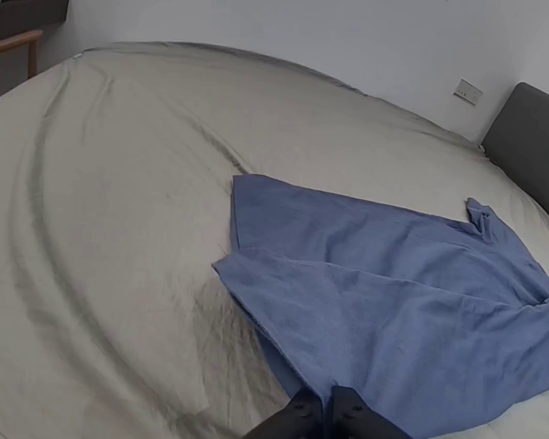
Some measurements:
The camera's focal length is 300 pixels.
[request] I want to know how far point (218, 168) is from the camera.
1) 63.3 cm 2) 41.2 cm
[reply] 2)
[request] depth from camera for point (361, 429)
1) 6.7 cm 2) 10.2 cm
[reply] 1)
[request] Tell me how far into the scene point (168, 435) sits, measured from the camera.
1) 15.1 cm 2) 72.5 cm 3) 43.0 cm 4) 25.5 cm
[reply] 1)
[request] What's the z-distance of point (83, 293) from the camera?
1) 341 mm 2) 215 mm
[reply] 2)
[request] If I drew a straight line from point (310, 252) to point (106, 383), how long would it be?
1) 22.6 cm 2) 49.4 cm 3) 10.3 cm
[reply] 1)
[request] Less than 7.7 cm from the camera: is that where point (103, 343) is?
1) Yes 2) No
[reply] 2)
